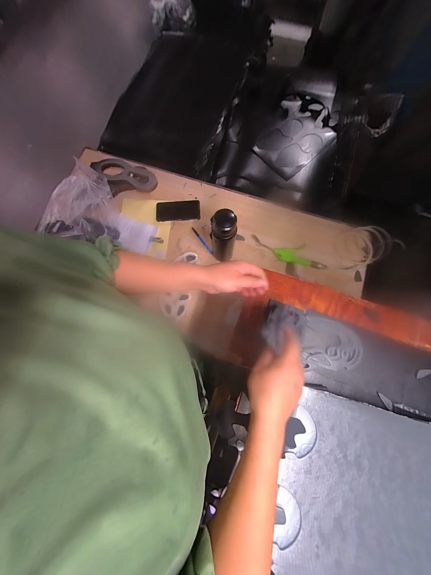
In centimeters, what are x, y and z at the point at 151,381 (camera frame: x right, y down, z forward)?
(-7.0, 10.1, 21.8)

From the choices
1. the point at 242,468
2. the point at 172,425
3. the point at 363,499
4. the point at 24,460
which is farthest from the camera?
the point at 363,499

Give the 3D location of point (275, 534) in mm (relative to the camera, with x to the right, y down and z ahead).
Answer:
(94, 382, 309)

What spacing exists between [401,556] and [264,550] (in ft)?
0.907

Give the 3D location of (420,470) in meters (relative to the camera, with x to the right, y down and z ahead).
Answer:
(0.331, 0.294, 0.322)

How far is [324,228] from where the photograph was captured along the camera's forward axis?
768 mm

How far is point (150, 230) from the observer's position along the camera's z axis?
0.763m

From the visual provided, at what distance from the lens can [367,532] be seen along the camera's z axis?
304mm

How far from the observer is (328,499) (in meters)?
0.315

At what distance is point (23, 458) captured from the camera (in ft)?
0.422

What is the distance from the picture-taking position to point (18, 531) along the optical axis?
0.112 metres

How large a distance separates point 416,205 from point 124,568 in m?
1.134

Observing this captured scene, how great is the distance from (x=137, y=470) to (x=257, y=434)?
14.0 cm

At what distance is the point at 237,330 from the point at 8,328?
1.121 feet

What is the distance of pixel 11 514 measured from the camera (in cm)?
11.3

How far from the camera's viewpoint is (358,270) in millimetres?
709

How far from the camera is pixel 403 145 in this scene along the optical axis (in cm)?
99.9

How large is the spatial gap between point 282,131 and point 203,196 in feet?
1.979

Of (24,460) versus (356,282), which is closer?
(24,460)

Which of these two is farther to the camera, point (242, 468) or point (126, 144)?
point (126, 144)

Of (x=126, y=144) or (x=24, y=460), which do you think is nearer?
(x=24, y=460)

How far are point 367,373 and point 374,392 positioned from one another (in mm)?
35

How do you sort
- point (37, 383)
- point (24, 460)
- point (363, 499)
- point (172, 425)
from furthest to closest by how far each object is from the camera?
point (363, 499), point (172, 425), point (37, 383), point (24, 460)
